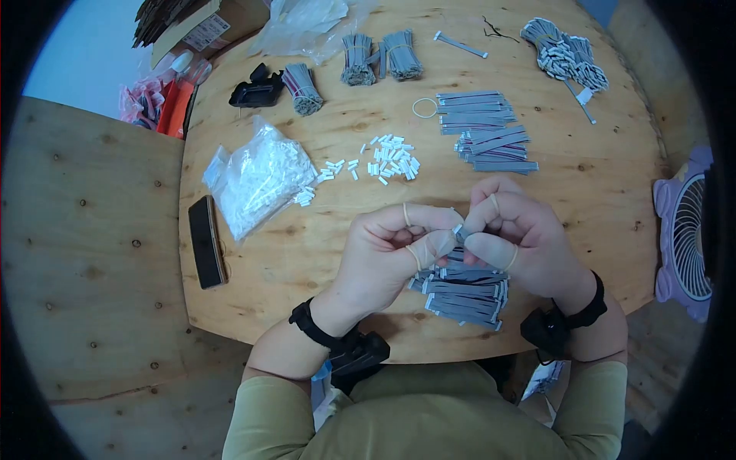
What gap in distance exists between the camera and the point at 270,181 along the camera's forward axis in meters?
0.292

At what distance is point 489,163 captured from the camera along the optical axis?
24.2 centimetres

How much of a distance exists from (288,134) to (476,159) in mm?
268

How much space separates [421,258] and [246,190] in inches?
10.04

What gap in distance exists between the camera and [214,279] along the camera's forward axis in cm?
34.0

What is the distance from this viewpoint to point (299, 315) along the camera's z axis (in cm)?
21.1

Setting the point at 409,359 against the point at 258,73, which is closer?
the point at 409,359

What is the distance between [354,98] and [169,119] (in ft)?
1.907

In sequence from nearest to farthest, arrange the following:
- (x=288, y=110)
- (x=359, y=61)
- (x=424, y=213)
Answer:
(x=424, y=213), (x=359, y=61), (x=288, y=110)

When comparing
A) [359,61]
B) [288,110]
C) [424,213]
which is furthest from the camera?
[288,110]

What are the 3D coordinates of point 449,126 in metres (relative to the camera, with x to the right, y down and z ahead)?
(0.112, -0.121, 0.261)

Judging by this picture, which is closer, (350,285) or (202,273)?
(350,285)

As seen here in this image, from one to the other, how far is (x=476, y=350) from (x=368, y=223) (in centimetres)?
22.7

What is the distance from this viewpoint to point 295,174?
299mm

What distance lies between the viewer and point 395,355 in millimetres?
274

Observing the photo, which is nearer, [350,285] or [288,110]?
[350,285]

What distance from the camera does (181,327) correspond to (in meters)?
0.379

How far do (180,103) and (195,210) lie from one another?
36.5cm

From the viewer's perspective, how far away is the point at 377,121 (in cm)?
29.3

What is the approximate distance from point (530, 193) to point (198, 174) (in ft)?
1.839

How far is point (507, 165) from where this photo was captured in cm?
23.5

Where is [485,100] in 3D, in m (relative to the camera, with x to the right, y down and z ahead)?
(0.163, -0.160, 0.244)

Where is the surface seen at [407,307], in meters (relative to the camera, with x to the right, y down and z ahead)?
(0.059, 0.103, 0.273)
